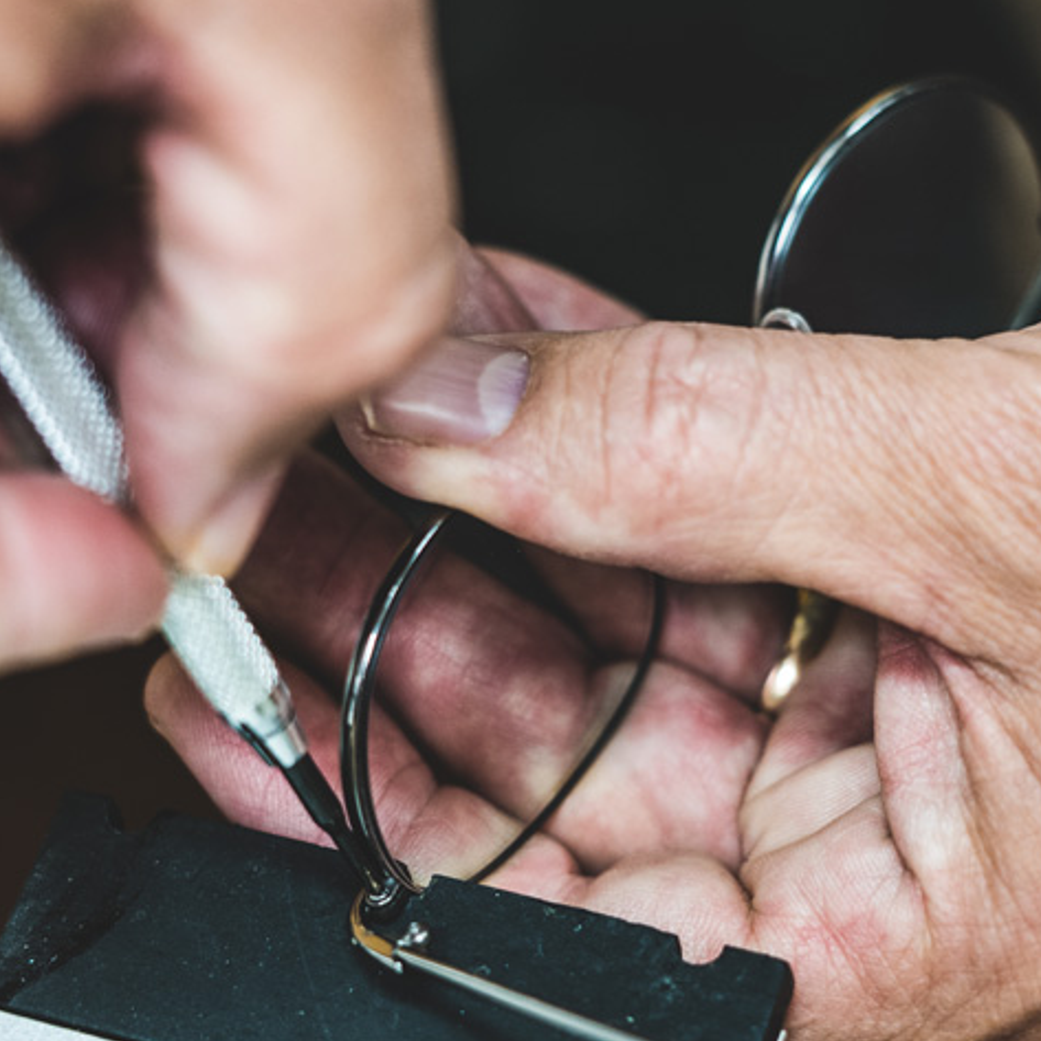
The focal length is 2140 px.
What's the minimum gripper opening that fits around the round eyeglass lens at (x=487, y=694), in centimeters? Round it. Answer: 4
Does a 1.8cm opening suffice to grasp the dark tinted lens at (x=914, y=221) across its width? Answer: nope
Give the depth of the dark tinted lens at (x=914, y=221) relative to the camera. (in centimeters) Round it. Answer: 25
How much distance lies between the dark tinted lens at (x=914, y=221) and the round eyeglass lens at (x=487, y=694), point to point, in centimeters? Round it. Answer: 8
